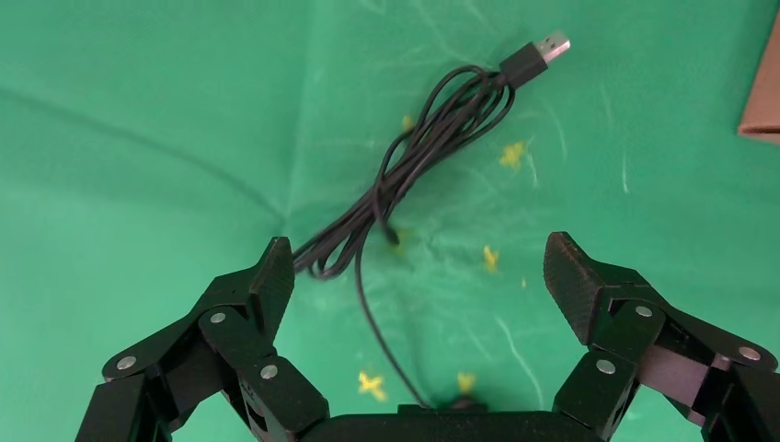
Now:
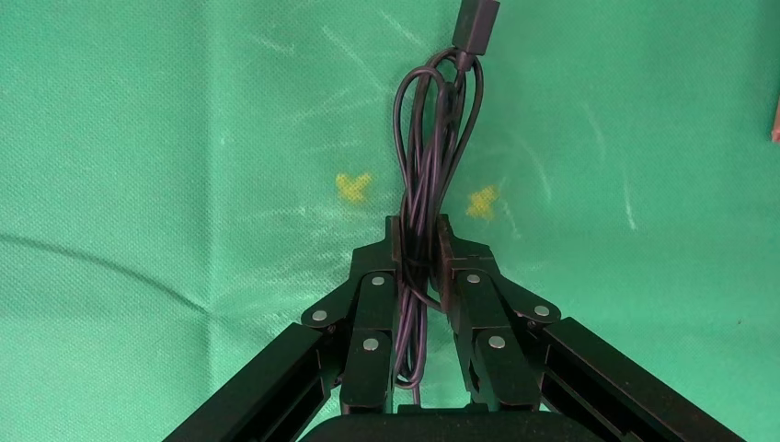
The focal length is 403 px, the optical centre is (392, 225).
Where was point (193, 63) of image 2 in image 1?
[303, 10]
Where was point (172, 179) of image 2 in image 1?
[272, 103]
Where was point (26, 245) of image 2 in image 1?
[147, 143]
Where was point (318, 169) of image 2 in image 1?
[390, 111]
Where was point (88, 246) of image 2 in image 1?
[197, 150]
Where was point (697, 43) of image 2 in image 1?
[692, 48]
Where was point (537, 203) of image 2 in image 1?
[555, 161]
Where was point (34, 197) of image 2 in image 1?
[159, 104]
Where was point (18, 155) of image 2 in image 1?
[152, 67]
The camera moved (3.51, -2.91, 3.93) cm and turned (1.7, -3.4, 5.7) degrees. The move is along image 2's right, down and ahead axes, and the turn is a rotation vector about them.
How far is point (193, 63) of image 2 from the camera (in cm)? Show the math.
Match in image 1: (303, 10)
Lens distortion: small
Without the rotation = (303, 10) rotated by (-1.7, 3.4, -5.7) degrees = (309, 36)
Disparity in x = 309 - 193 = 116 px
Pixels from centre = 309 - 392 = -83 px
Depth = (focal length * move right - pixels from centre * move ahead) / disparity = (403 * 3.51 - (-83) * 3.93) / 116 = (1414.53 - (-326.19)) / 116 = 1740.72 / 116 = 15.0 cm
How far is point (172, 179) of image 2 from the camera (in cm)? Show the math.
Match in image 1: (272, 103)
Lens distortion: small
Without the rotation = (272, 103) rotated by (-1.7, 3.4, -5.7) degrees = (288, 129)
Disparity in x = 288 - 172 = 116 px
Pixels from centre = 288 - 392 = -104 px
Depth = (focal length * move right - pixels from centre * move ahead) / disparity = (403 * 3.51 - (-104) * 3.93) / 116 = (1414.53 - (-408.72)) / 116 = 1823.25 / 116 = 15.7 cm
